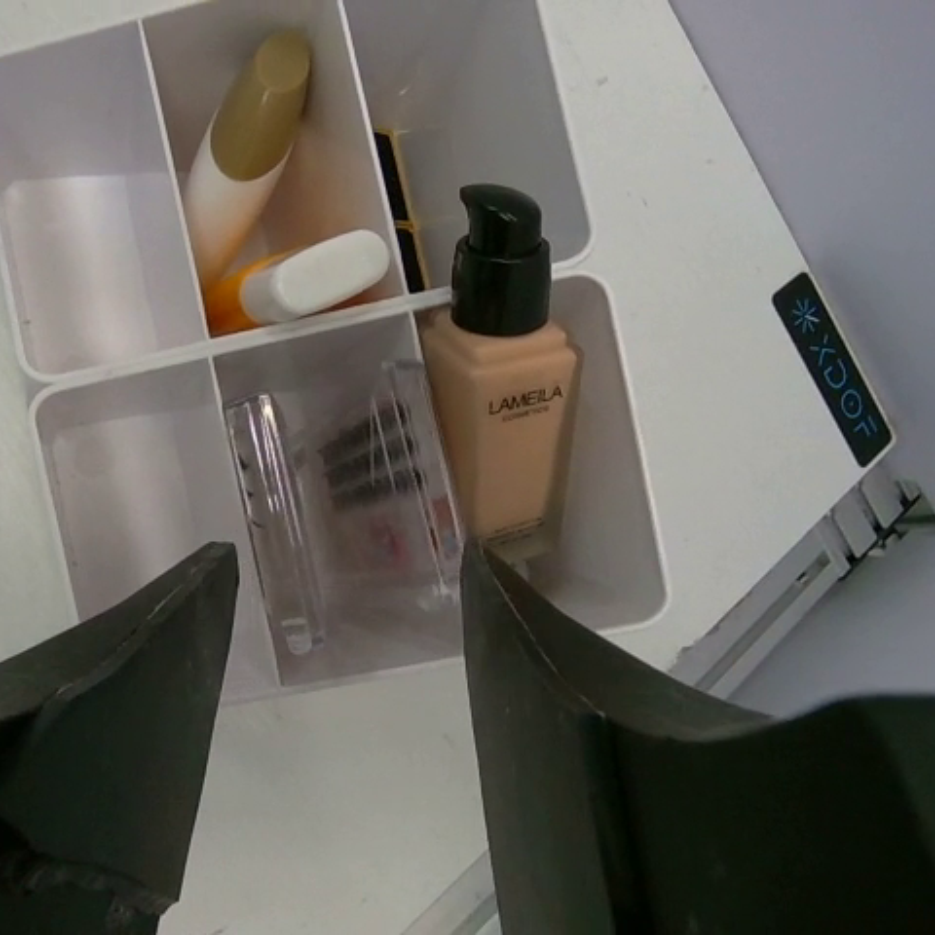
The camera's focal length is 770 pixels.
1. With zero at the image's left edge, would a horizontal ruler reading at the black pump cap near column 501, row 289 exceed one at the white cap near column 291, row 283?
Yes.
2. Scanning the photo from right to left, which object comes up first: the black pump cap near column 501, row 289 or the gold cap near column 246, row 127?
The black pump cap.
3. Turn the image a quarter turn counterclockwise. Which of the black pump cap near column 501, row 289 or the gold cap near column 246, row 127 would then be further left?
The gold cap.
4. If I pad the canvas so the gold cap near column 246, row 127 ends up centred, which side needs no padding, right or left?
Right.
